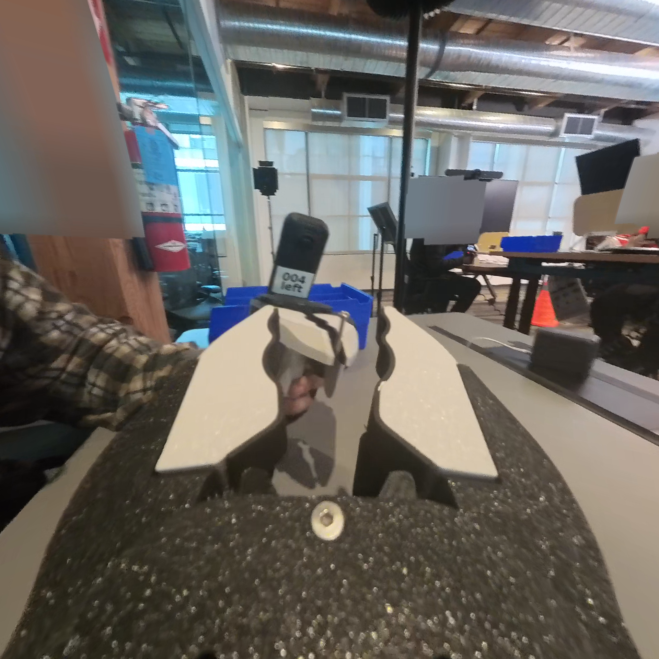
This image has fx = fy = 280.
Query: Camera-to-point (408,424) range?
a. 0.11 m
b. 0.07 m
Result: b
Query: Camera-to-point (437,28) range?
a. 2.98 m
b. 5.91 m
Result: a
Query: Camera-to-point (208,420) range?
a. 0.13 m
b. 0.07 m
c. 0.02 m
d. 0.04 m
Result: b
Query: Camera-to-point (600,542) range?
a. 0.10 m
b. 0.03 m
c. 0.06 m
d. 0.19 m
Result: d
